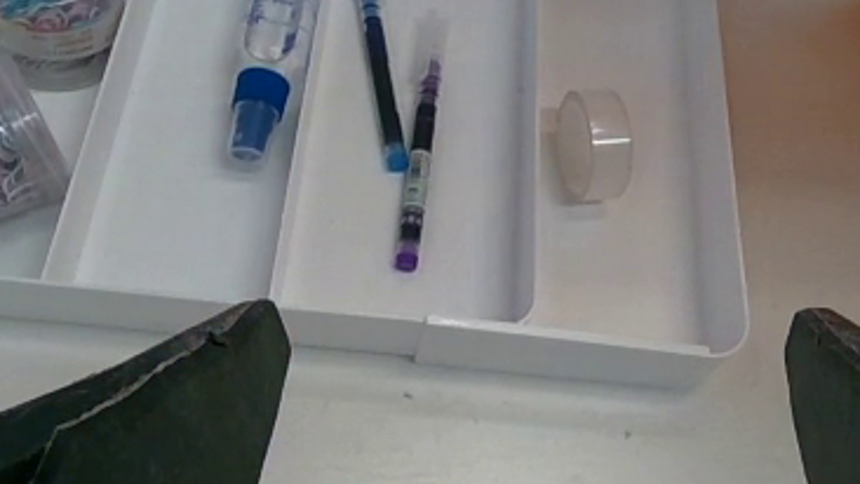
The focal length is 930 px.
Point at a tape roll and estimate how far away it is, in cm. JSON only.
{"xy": [588, 144], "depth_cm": 41.4}
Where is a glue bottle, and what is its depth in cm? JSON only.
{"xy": [273, 38], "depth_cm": 41.0}
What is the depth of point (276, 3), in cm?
41.7
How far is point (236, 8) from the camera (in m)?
0.446
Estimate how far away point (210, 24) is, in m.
0.437
